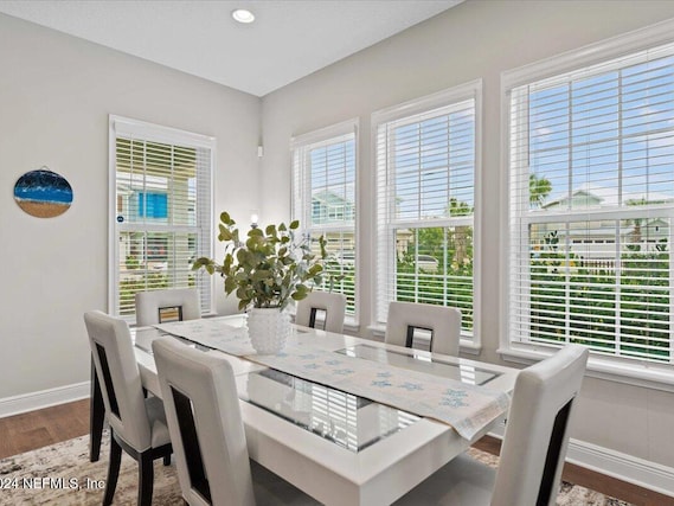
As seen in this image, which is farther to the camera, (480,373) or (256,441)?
(480,373)

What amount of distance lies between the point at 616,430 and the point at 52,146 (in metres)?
4.31

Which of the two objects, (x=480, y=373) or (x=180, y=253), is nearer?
(x=480, y=373)

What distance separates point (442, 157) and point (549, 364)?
88.3 inches

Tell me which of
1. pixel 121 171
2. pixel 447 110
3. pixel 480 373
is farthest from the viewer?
pixel 121 171

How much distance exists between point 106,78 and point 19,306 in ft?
6.47

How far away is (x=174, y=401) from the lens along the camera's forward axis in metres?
1.36

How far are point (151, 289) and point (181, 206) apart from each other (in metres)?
0.85

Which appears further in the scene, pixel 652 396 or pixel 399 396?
pixel 652 396

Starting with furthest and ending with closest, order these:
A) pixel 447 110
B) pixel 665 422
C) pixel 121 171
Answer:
pixel 121 171 > pixel 447 110 > pixel 665 422

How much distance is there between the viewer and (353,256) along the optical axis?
12.3 ft

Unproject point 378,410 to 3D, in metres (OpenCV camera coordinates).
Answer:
(0.13, 0.48, 1.29)

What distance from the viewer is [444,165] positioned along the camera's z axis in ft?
9.97

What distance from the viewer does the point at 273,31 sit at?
3.29m

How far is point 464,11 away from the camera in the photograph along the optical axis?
287cm

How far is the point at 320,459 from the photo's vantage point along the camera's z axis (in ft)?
3.31

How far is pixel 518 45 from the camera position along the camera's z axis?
8.55 ft

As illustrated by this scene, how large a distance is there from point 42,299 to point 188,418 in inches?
108

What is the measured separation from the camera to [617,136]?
7.25 feet

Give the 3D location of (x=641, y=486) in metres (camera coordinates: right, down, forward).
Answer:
(1.56, 1.20, 2.10)

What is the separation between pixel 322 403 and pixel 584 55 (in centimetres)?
234

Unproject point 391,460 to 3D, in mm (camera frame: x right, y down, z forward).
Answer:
(130, 493, 998)

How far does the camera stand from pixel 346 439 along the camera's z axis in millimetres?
1107
